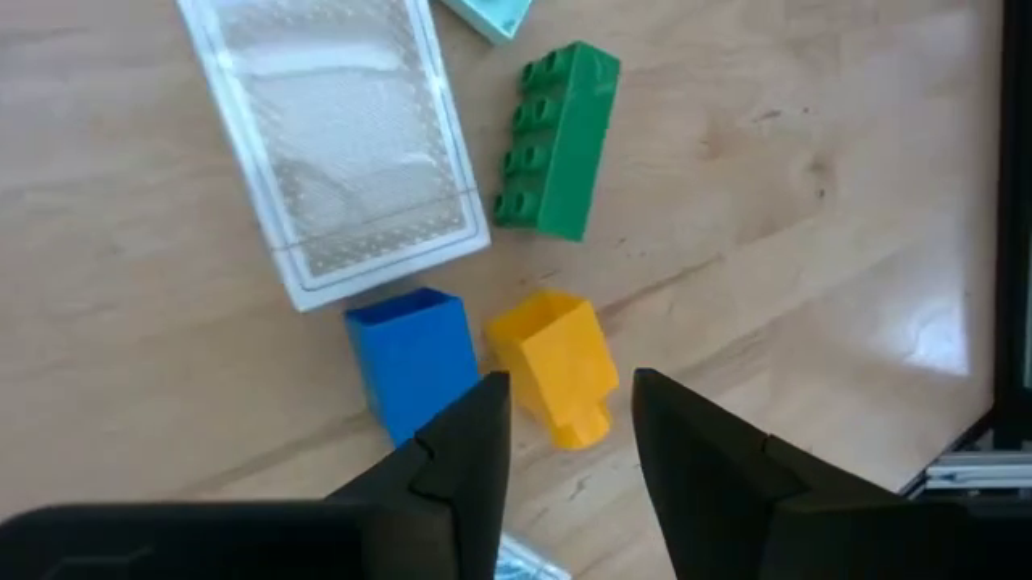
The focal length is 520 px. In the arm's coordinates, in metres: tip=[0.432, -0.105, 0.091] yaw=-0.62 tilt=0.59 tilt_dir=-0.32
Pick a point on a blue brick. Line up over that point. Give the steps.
Blue brick: pixel (413, 358)
Spot straight below the gripper: (447, 327)
Gap right in the picture ≈ -0.011 m
Gap up in the picture ≈ -0.009 m
Picture right, in the arm's axes = (cos(yaw), sin(yaw)) = (cos(-0.62), sin(-0.62)) = (0.814, -0.581)
Picture up, in the arm's axes = (-sin(yaw), cos(yaw)) = (0.581, 0.814)
Move = gap right * picture right + gap up * picture up = -0.011 * (0.814, -0.581) + (-0.009) * (0.581, 0.814) = (-0.014, -0.001) m
Goal = tip + move = (0.432, -0.105) + (-0.014, -0.001) = (0.418, -0.106) m
Length of the move = sqrt((-0.014)^2 + (-0.001)^2) = 0.014 m
Lined up before moving (within 0.02 m)? 0.014 < 0.02, so yes
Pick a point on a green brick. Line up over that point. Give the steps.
Green brick: pixel (555, 140)
Spot straight below the gripper: (447, 327)
Gap right in the picture ≈ 0.040 m
Gap up in the picture ≈ 0.056 m
Picture right, in the arm's axes = (cos(yaw), sin(yaw)) = (cos(-0.62), sin(-0.62)) = (0.814, -0.581)
Picture up, in the arm's axes = (-sin(yaw), cos(yaw)) = (0.581, 0.814)
Move = gap right * picture right + gap up * picture up = 0.040 * (0.814, -0.581) + 0.056 * (0.581, 0.814) = (0.065, 0.022) m
Goal = tip + move = (0.432, -0.105) + (0.065, 0.022) = (0.497, -0.083) m
Length of the move = sqrt(0.065^2 + 0.022^2) = 0.069 m
Lined up before moving (within 0.02 m)? 0.069 >= 0.02, so no
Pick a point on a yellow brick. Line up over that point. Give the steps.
Yellow brick: pixel (553, 363)
Spot straight below the gripper: (447, 327)
Gap right in the picture ≈ 0.039 m
Gap up in the picture ≈ -0.018 m
Picture right, in the arm's axes = (cos(yaw), sin(yaw)) = (cos(-0.62), sin(-0.62)) = (0.814, -0.581)
Picture up, in the arm's axes = (-sin(yaw), cos(yaw)) = (0.581, 0.814)
Move = gap right * picture right + gap up * picture up = 0.039 * (0.814, -0.581) + (-0.018) * (0.581, 0.814) = (0.021, -0.037) m
Goal = tip + move = (0.432, -0.105) + (0.021, -0.037) = (0.453, -0.142) m
Length of the move = sqrt(0.021^2 + (-0.037)^2) = 0.043 m
Lined up before moving (within 0.02 m)? 0.043 >= 0.02, so no
